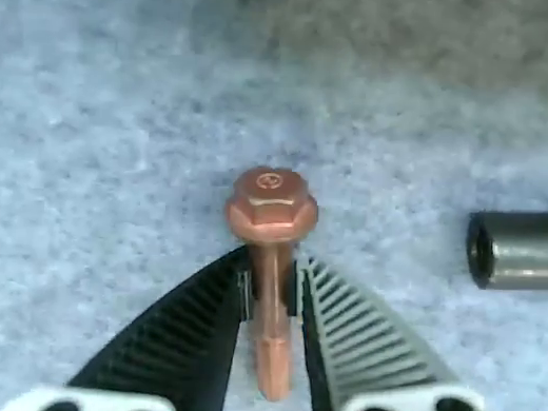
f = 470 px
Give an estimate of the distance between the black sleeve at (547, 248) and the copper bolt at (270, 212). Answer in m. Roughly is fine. 0.06 m
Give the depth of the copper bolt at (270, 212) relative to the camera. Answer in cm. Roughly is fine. 10 cm
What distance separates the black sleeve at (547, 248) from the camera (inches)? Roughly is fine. 4 in
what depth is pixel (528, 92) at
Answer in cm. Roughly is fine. 9 cm
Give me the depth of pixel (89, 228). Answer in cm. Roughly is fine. 12 cm
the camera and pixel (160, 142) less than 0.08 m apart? No
